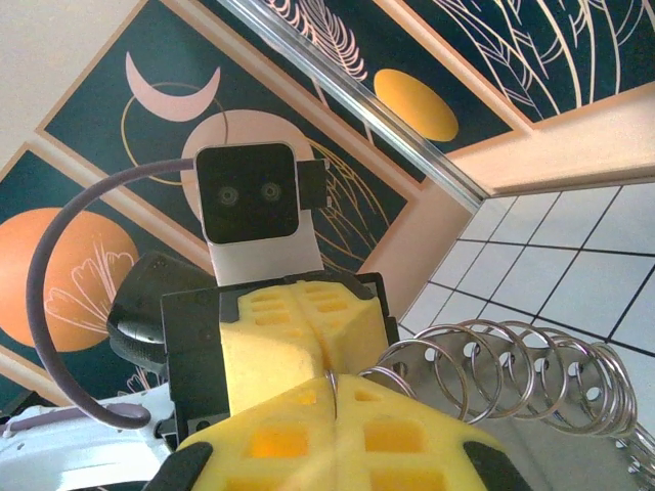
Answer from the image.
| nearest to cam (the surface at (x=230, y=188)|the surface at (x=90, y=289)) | surface at (x=230, y=188) |
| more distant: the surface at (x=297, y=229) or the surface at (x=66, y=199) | surface at (x=66, y=199) |
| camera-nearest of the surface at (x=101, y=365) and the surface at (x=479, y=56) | surface at (x=479, y=56) |
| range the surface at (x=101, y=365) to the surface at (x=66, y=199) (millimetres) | 307 |
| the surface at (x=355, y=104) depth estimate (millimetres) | 781 |
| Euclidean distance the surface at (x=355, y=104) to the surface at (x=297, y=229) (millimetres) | 661 |
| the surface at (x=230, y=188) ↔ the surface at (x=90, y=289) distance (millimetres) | 686 |
